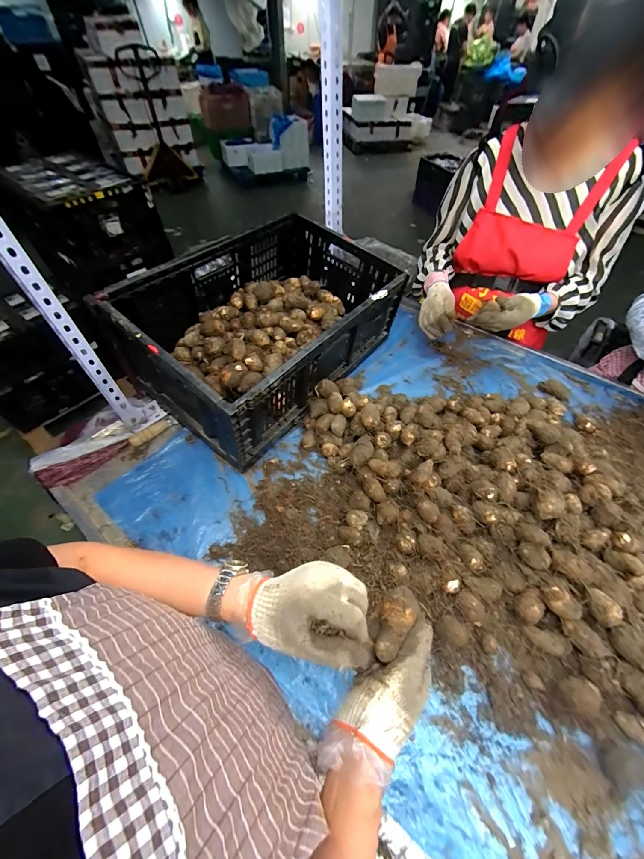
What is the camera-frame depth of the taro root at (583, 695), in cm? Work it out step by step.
Edges: (584, 677), (584, 719)
Actual span across the view ≈ 5.9 cm
Span in pixels = 719 - 677 = 42 px
Focal length ≈ 320 px
Distance from the camera = focal length · actual span / span in pixels = 320 · 5.9 / 42 = 45.0 cm
